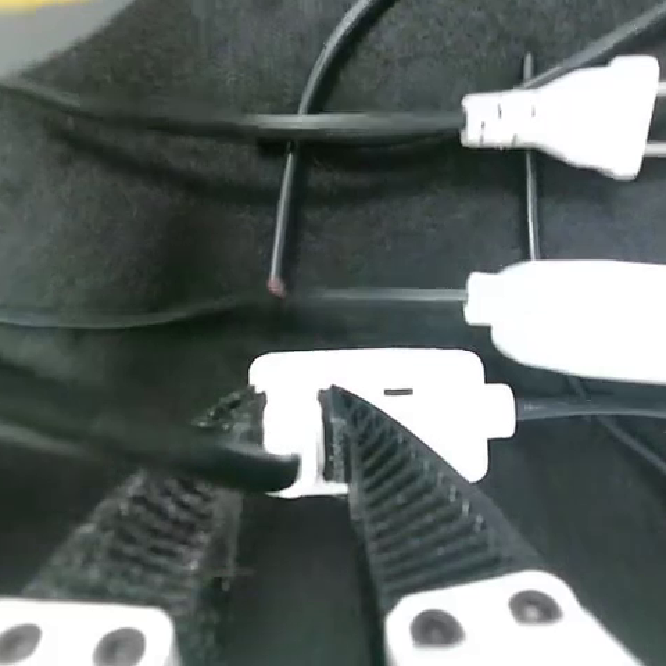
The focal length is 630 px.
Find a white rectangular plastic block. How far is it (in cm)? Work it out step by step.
Position in the image: (598, 319)
Opposite edges: (623, 380), (633, 264)
Span in pixels = √((633 - 623)² + (380 - 264)²) = 116 px
True span ≈ 2.3 cm
Depth = focal length × true span / span in pixels = 630 × 2.3 / 116 = 12.5 cm
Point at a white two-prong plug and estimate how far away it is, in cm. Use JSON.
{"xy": [588, 118], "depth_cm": 13.2}
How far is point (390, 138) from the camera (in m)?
0.143
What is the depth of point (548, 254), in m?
0.147
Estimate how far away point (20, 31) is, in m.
0.073
